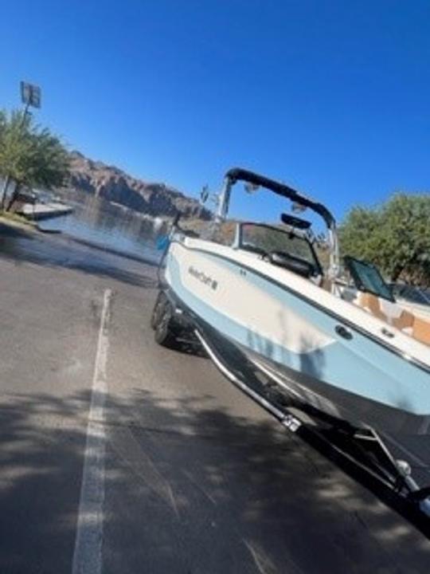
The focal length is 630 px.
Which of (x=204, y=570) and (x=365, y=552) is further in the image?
(x=365, y=552)

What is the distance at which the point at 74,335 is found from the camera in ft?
28.1

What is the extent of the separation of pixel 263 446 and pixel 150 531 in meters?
2.41

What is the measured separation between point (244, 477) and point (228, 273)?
218cm

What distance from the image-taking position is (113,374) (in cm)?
712

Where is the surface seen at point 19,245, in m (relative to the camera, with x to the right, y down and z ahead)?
(-5.59, -1.17, 17.92)

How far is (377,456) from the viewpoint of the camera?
17.1ft

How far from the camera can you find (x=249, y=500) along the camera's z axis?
15.3 ft

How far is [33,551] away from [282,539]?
66.5 inches

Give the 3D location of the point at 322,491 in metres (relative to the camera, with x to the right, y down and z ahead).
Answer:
(0.92, 1.74, 5.32)

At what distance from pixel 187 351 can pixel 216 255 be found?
9.17ft

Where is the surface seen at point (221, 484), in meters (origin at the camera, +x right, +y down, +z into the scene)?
(0.05, 1.52, 4.82)

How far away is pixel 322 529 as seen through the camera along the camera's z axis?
4.53 m

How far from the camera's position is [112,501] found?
4078mm

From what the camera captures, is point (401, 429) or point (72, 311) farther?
point (72, 311)

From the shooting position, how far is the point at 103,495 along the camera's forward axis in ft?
13.5

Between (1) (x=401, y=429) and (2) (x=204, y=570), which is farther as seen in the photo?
(1) (x=401, y=429)

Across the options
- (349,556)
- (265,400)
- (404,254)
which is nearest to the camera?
(349,556)

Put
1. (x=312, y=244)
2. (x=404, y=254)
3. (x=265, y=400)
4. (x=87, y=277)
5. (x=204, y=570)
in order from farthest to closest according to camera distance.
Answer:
(x=404, y=254)
(x=87, y=277)
(x=312, y=244)
(x=265, y=400)
(x=204, y=570)

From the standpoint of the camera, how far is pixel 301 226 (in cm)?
838

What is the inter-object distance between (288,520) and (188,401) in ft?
8.27

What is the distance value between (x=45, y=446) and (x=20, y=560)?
1457 millimetres

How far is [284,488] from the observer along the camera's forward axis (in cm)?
514
